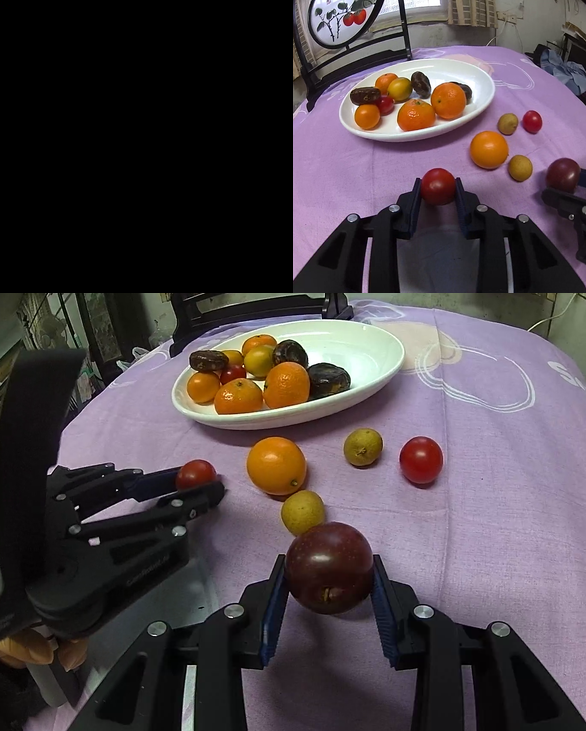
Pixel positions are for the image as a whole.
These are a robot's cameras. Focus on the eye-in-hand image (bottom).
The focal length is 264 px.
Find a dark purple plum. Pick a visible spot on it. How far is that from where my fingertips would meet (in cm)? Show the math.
Where the fingertips would meet: at (331, 568), depth ≈ 12.9 cm
Dark purple plum: at (329, 572), depth ≈ 9.4 cm
Ahead = object depth - fingertip depth = 9.4 - 12.9 = -3.5 cm
Right of the fingertips ≈ -0.1 cm
Down from the fingertips ≈ -0.8 cm
Straight-line distance = √(ahead² + right² + down²) = √((-3.5)² + (-0.1)² + (-0.8)²) = 3.6 cm
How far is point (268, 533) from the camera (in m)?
0.159
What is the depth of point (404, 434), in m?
0.201
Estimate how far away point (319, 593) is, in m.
0.095
